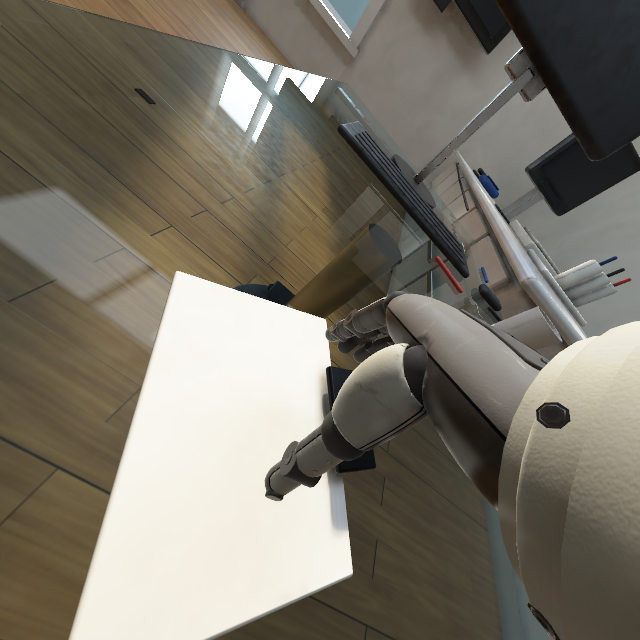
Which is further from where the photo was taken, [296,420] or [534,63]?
[534,63]

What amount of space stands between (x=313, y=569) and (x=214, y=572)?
0.068m

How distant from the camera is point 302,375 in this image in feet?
0.758

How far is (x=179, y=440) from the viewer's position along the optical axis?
5.96 inches

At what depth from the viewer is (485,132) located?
10.896 feet

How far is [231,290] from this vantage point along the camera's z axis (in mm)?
225

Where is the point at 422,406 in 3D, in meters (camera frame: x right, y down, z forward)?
(0.030, 0.025, 0.072)

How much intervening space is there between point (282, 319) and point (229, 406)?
9.8 centimetres

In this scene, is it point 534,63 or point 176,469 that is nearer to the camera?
point 176,469

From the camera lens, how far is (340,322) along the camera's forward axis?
0.535ft

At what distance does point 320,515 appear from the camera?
0.601 feet

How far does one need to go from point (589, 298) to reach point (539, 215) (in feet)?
9.728

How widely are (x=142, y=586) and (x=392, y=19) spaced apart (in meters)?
4.832

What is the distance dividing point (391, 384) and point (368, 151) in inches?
31.70

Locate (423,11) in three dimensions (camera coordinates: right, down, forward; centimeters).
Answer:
(121.0, -360.7, 286.0)

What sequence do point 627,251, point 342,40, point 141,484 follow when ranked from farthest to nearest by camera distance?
point 342,40 → point 627,251 → point 141,484

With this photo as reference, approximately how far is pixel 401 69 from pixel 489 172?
183.9cm

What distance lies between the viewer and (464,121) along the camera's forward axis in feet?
10.892

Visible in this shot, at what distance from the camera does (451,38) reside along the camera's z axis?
9.571 ft

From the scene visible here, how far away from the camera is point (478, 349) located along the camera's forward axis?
0.201 feet

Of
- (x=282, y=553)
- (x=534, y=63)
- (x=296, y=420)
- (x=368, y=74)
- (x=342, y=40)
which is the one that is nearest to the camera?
(x=282, y=553)

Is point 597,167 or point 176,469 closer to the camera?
point 176,469

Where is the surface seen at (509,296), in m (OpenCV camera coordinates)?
(0.800, -0.099, 1.033)
